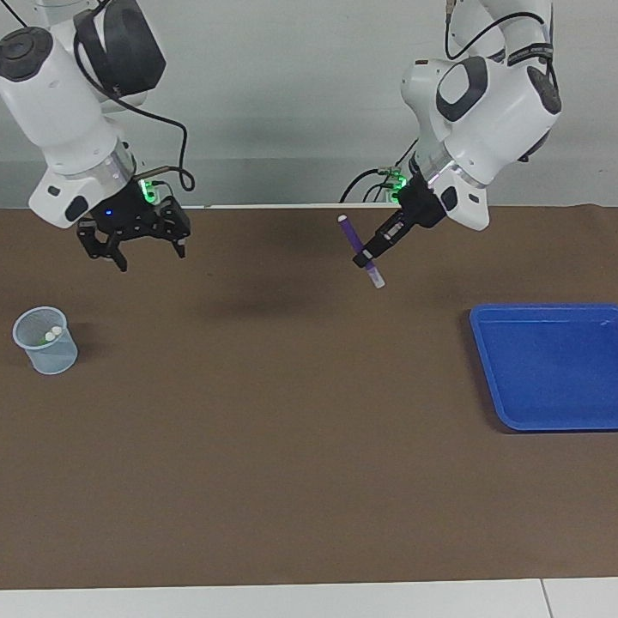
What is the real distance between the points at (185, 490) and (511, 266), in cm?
81.7
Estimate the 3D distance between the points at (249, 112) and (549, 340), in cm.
118.9
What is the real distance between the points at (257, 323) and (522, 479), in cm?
54.6
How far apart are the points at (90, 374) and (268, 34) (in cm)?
112.9
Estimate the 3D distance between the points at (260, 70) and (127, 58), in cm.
113.2
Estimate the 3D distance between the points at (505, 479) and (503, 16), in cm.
73.1
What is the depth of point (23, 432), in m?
0.917
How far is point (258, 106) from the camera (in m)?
1.734
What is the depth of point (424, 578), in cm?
78.9
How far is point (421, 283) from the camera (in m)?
1.124
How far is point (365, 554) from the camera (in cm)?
81.2
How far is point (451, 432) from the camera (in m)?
0.931
